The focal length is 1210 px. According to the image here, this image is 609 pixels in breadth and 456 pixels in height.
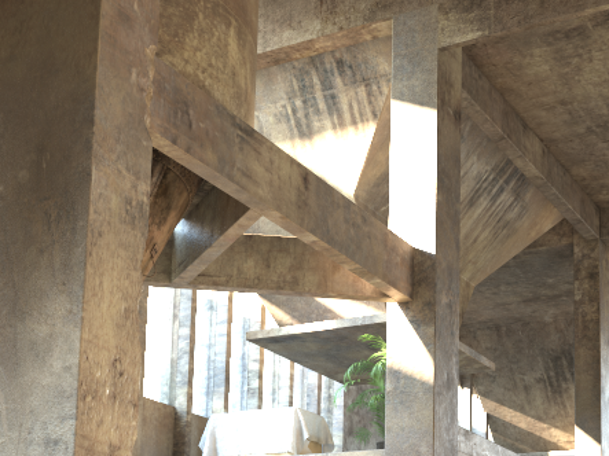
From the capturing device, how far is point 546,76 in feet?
56.1

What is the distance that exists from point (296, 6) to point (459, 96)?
8.34ft

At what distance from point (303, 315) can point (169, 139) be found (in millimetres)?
7961

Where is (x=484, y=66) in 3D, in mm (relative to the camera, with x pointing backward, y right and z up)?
(-16882, 2367, 2071)

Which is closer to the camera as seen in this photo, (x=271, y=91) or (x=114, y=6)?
(x=114, y=6)

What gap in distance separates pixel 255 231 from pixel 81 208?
32.9 ft

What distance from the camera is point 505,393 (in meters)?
27.1

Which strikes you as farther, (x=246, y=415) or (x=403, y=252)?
(x=246, y=415)

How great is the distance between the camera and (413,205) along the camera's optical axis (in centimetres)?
1471

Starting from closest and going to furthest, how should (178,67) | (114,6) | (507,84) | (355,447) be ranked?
(114,6) < (178,67) < (507,84) < (355,447)

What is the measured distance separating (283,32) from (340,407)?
7591mm

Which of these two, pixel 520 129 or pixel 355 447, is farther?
pixel 355 447

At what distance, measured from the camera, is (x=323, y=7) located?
1632 cm

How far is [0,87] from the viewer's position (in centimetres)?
858

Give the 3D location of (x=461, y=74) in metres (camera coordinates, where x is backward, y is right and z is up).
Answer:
(-15.81, 1.93, 1.84)

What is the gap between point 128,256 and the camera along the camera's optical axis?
8.09 metres

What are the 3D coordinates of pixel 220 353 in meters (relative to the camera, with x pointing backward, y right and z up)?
(-18.41, -1.27, -1.89)

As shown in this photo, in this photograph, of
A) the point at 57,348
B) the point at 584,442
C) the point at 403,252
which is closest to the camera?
the point at 57,348

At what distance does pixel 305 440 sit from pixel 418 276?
3.00 meters

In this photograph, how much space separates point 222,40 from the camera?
11503mm

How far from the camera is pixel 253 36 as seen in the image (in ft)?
40.5

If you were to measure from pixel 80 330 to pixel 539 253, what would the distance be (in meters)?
15.5

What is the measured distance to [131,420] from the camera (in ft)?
25.6
